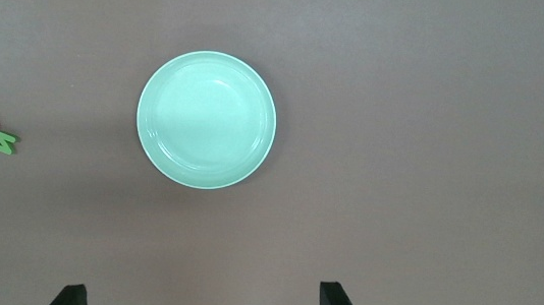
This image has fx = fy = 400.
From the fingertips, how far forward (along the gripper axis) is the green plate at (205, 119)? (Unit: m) 0.425
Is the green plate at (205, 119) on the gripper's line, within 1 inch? Nope.
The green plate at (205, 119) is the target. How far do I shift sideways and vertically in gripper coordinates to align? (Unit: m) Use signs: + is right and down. [-0.021, -0.051]
